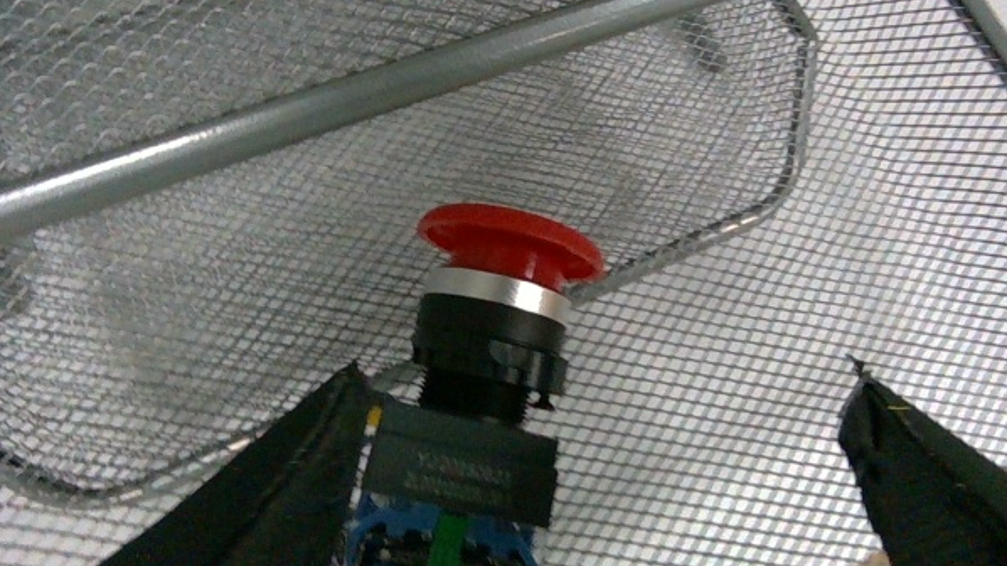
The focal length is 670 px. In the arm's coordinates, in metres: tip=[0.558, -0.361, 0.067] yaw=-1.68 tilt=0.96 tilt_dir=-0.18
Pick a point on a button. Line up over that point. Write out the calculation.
Button: pixel (490, 371)
Where the gripper would land: (569, 401)
Offset right in the picture ≈ -0.014 m
Offset up in the picture ≈ 0.003 m
Picture right, in the arm's axes = (cos(yaw), sin(yaw)) = (cos(-1.68), sin(-1.68)) = (-0.109, -0.994)
Picture up, in the arm's axes = (-sin(yaw), cos(yaw)) = (0.994, -0.109)
Move = offset right * picture right + offset up * picture up = -0.014 * (-0.109, -0.994) + 0.003 * (0.994, -0.109) = (0.005, 0.014) m
New position = tip + move = (0.558, -0.361) + (0.005, 0.014) = (0.563, -0.347) m
Length of the move = sqrt(0.005^2 + 0.014^2) = 0.015 m
Lined up before the move (within 0.02 m)? 0.015 < 0.02, so yes
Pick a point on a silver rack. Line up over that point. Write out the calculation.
Silver rack: pixel (504, 34)
Where the gripper would land: (569, 401)
Offset right in the picture ≈ -0.016 m
Offset up in the picture ≈ 0.063 m
Picture right, in the arm's axes = (cos(yaw), sin(yaw)) = (cos(-1.68), sin(-1.68)) = (-0.109, -0.994)
Picture up, in the arm's axes = (-sin(yaw), cos(yaw)) = (0.994, -0.109)
Move = offset right * picture right + offset up * picture up = -0.016 * (-0.109, -0.994) + 0.063 * (0.994, -0.109) = (0.064, 0.009) m
New position = tip + move = (0.558, -0.361) + (0.064, 0.009) = (0.622, -0.352) m
Length of the move = sqrt(0.064^2 + 0.009^2) = 0.065 m
Lined up before the move (within 0.02 m)? 0.065 >= 0.02, so no
